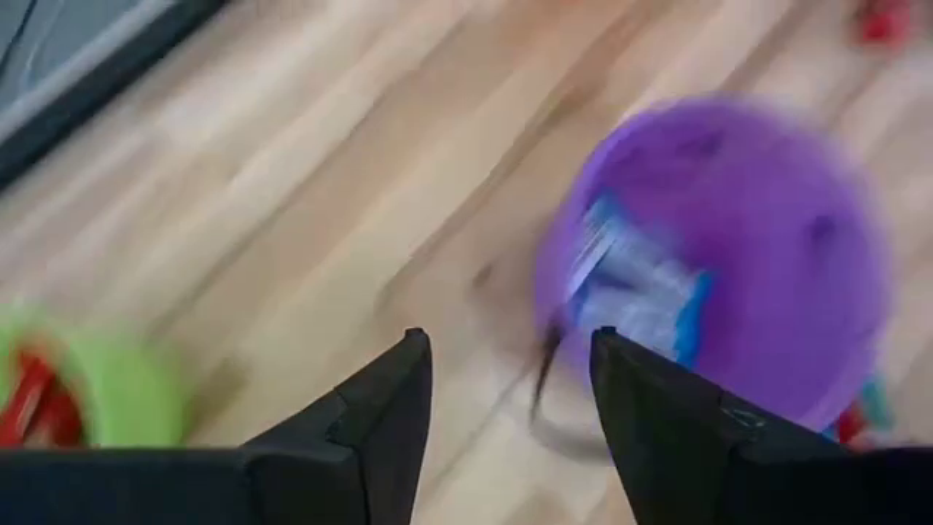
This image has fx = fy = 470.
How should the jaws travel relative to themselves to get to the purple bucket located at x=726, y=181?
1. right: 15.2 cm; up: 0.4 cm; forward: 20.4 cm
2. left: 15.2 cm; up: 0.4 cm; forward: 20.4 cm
1
